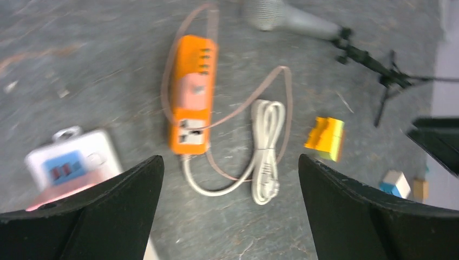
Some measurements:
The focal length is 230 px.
In standard image pixel coordinates, would the check x(the yellow cube adapter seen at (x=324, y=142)) < x(the orange USB hub) pass? Return JSON.
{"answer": "no"}
If paper is unrolled rightward across the image from beyond both, which of the orange USB hub or the yellow cube adapter vanishes under it first? Return JSON.
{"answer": "the orange USB hub"}
